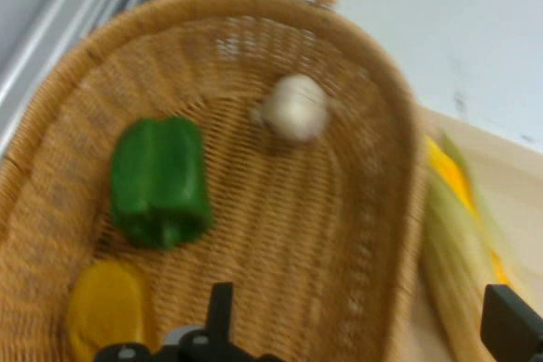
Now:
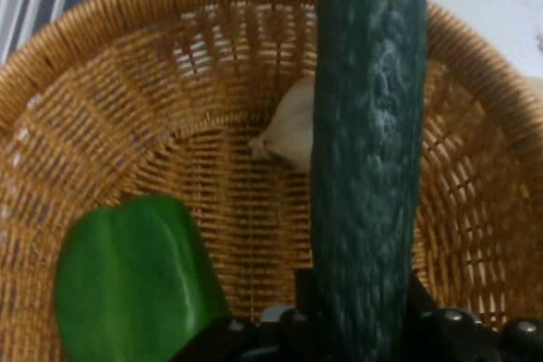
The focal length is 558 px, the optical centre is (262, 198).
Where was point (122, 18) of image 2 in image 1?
[193, 10]
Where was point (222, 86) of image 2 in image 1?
[242, 72]
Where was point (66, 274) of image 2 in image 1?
[120, 149]
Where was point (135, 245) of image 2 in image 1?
[166, 142]
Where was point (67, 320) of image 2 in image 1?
[116, 173]
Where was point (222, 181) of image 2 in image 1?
[226, 131]
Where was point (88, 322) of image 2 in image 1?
[128, 176]
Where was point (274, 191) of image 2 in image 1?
[258, 146]
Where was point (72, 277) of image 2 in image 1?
[123, 151]
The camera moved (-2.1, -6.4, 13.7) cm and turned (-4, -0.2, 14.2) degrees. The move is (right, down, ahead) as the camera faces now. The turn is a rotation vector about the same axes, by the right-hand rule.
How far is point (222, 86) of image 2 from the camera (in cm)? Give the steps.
In image 1: (242, 72)
Lens distortion: small
Without the rotation = (242, 72) rotated by (4, 0.2, -14.2) degrees = (208, 40)
Shift in y = 40 − 86 = -46 px
Pixels from centre = 40 − 198 = -158 px
Depth = (focal length × move down − pixels from centre × move ahead) ÷ shift = (558 × (-6.4) − (-158) × 13.7) ÷ (-46) = (-3571.2 − (-2164.6)) ÷ (-46) = -1406.6 ÷ (-46) = 30.6 cm
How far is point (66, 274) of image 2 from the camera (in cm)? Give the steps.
In image 1: (120, 149)
Lens distortion: small
Without the rotation = (120, 149) rotated by (4, 0.2, -14.2) degrees = (109, 146)
Shift in y = 146 − 274 = -128 px
Pixels from centre = 146 − 198 = -52 px
Depth = (focal length × move down − pixels from centre × move ahead) ÷ shift = (558 × (-6.4) − (-52) × 13.7) ÷ (-128) = (-3571.2 − (-712.4)) ÷ (-128) = -2858.8 ÷ (-128) = 22.3 cm
